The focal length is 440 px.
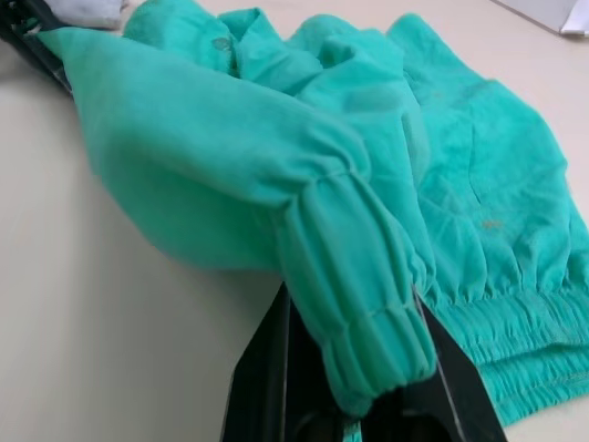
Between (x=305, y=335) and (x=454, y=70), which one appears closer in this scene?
(x=305, y=335)

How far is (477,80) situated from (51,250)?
29.4 cm

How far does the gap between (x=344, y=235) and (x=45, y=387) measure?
0.144 meters

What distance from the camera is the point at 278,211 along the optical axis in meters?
0.068

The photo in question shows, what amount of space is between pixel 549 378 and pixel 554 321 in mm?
21

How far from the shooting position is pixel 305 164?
0.069m

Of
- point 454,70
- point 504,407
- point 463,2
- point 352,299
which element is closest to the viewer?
point 352,299

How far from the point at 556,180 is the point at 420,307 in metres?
0.207

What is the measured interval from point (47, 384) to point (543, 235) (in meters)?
0.206

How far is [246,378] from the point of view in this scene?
5.9 cm

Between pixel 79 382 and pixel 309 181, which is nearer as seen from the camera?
pixel 309 181

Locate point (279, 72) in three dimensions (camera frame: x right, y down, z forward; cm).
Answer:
(-0.7, -7.2, 21.3)

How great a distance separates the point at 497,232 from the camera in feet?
0.614

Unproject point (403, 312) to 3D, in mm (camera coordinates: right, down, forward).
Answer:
(15, 13, 60)

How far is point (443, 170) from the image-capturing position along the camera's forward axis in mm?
223

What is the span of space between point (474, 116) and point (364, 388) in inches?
9.39

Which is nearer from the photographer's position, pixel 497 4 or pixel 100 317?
pixel 100 317

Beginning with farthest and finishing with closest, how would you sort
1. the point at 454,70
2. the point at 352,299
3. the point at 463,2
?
the point at 463,2 → the point at 454,70 → the point at 352,299

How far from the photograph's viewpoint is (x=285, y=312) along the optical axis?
0.208 feet

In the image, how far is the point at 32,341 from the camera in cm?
16.7

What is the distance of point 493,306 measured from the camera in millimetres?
157

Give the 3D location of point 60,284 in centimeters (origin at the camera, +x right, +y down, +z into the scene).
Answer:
(-9.8, 2.6, 18.6)

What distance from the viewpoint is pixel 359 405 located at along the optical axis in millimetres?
59
